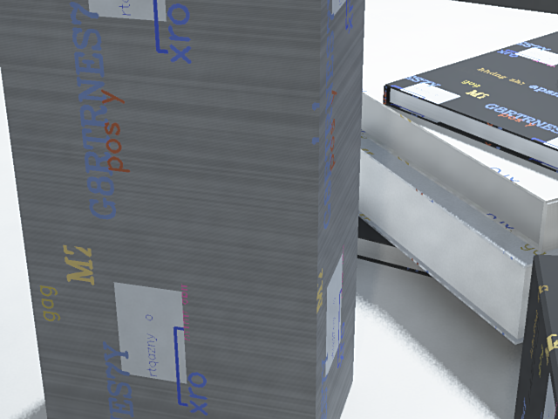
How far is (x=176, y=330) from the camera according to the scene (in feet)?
1.044

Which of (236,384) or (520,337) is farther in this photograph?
(520,337)

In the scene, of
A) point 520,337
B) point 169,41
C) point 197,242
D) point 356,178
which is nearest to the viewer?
point 169,41

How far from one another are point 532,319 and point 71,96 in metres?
0.149

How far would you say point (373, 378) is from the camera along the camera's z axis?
1.271ft

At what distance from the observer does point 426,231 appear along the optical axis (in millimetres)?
432

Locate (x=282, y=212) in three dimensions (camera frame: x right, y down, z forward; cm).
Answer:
(0.1, 0.1, 29.0)

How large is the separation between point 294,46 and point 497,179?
0.156 metres

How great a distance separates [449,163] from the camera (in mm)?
424

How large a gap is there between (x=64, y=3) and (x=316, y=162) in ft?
0.264

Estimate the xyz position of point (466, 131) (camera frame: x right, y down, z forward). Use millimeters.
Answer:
(77, -32, 426)

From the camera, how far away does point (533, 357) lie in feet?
0.660

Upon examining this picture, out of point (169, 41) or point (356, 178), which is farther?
point (356, 178)

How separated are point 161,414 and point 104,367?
24 mm

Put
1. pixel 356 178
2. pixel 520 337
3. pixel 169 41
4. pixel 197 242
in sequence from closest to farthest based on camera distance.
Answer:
1. pixel 169 41
2. pixel 197 242
3. pixel 356 178
4. pixel 520 337

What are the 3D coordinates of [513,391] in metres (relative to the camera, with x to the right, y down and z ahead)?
(0.086, 0.067, 0.380)

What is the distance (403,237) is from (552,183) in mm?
85

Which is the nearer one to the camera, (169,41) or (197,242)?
(169,41)

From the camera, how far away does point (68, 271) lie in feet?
1.048

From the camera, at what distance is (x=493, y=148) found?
41.2 cm

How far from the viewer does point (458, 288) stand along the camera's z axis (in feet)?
1.373

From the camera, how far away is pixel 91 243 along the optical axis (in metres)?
0.312
